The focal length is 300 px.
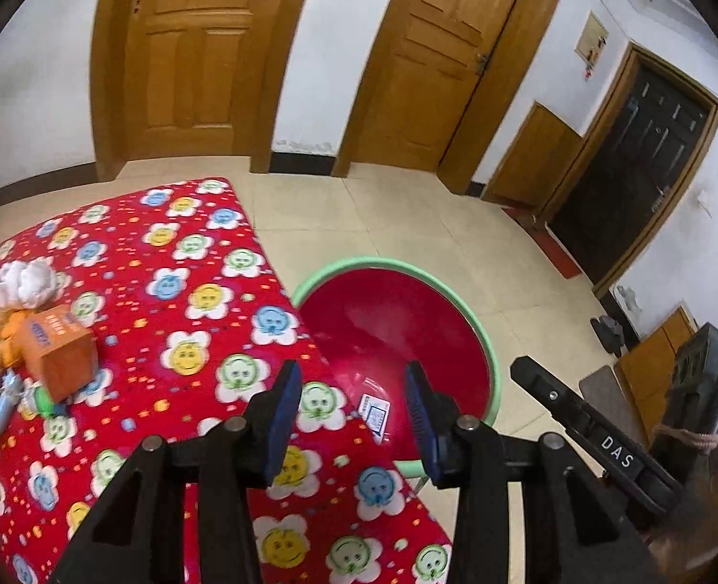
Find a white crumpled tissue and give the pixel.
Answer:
(23, 282)

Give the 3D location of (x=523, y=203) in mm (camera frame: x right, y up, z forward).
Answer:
(1392, 746, 2133)

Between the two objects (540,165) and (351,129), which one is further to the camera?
(540,165)

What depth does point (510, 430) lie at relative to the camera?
82.4cm

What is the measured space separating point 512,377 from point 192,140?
1734mm

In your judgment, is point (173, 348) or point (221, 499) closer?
point (221, 499)

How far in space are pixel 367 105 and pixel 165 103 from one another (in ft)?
3.507

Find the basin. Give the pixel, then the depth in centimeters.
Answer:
[485,344], 31.8 centimeters

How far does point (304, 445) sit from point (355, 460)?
3.5 centimetres

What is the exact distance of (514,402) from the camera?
90.1 cm

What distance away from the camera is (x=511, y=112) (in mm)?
1435

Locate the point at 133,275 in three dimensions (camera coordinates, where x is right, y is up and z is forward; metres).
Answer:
(-0.205, 0.015, 0.211)

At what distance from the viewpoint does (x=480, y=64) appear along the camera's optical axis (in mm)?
1362

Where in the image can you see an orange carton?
(61,352)

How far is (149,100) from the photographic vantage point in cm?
98.2

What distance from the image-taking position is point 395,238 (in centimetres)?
133.8

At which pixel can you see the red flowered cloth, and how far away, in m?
[135,282], 0.206 m

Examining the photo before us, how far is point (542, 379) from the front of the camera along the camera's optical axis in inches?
5.87

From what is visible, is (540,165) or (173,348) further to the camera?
(540,165)

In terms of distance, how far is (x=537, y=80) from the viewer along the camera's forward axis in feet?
4.071

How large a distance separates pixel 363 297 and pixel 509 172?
6.629 feet
